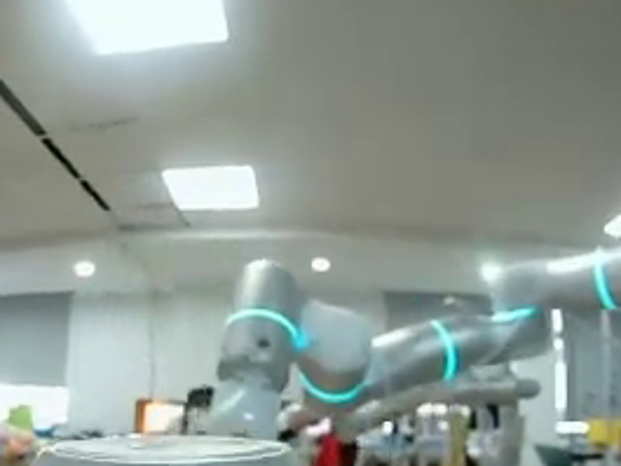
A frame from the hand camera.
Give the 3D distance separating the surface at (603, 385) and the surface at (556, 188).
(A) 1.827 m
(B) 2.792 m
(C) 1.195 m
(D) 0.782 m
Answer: (B)
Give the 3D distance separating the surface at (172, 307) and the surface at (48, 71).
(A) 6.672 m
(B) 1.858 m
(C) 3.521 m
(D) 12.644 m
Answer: (C)
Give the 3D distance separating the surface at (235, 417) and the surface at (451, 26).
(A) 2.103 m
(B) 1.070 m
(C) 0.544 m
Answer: (A)
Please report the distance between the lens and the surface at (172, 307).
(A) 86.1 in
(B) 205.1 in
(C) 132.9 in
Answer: (B)
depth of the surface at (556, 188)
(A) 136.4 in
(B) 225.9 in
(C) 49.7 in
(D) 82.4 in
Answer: (A)
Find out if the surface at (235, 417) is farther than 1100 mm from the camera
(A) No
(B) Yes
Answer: (A)
